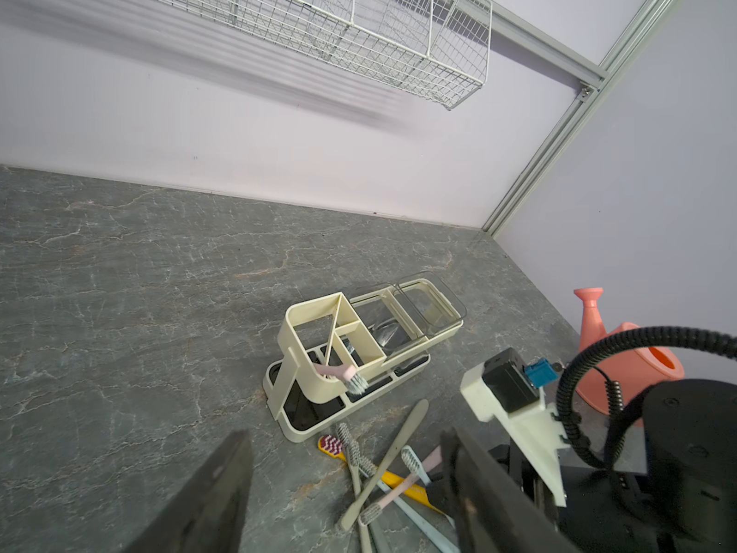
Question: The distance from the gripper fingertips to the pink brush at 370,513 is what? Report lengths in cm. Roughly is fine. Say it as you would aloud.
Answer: Twenty-six centimetres.

